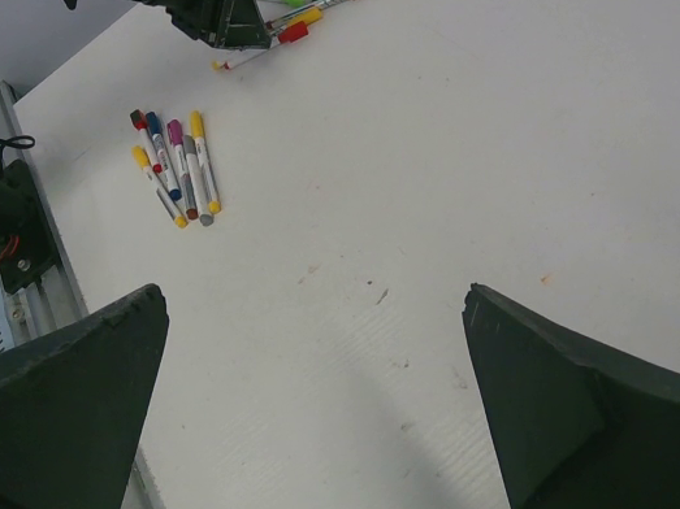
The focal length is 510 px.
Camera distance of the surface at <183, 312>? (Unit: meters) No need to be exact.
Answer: 0.46m
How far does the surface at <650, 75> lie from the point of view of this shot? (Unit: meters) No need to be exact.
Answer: 0.40m
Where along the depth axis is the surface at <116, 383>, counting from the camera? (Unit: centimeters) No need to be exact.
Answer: 11cm
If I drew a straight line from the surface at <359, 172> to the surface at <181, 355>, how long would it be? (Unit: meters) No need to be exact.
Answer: 0.23m
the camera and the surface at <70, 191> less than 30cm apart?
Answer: No
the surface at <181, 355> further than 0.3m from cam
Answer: Yes
